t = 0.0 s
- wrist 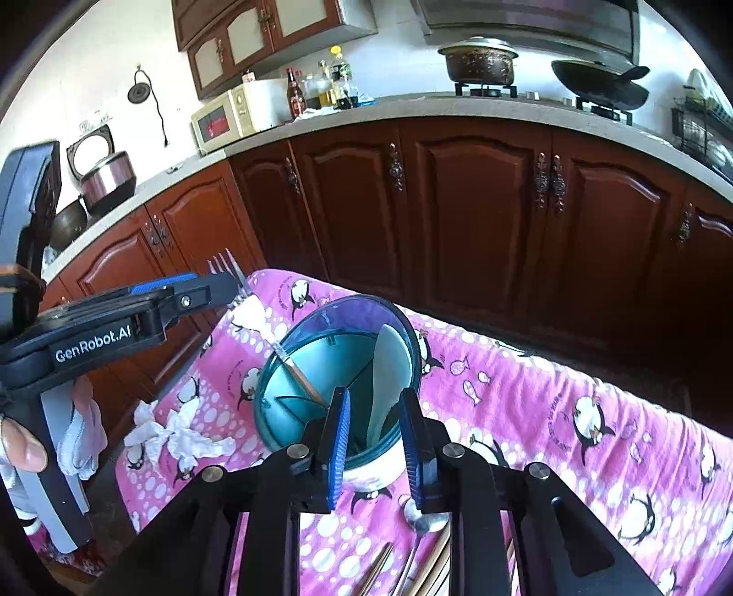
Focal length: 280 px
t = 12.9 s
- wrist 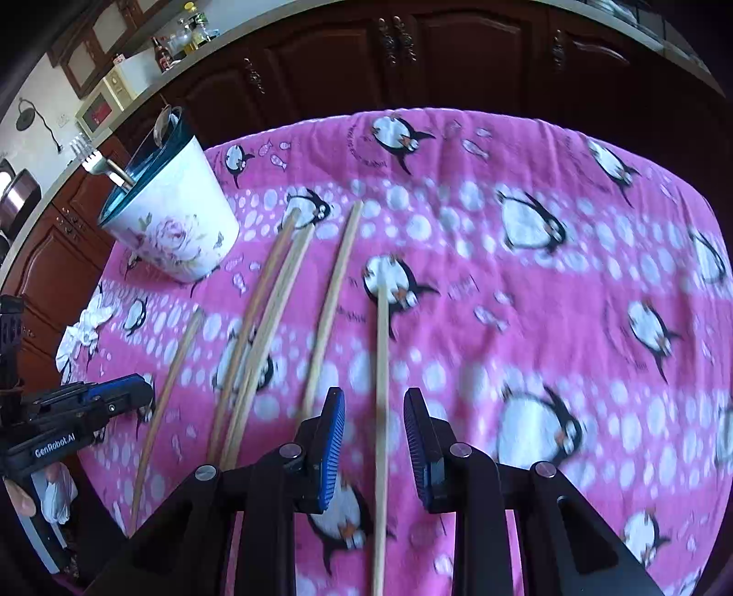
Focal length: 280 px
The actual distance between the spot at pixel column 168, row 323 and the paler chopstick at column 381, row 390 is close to eight inches.
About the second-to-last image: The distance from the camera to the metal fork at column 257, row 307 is eight inches.
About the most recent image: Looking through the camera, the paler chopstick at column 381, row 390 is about six inches away.
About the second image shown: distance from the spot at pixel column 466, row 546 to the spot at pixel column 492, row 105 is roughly thirty-five inches
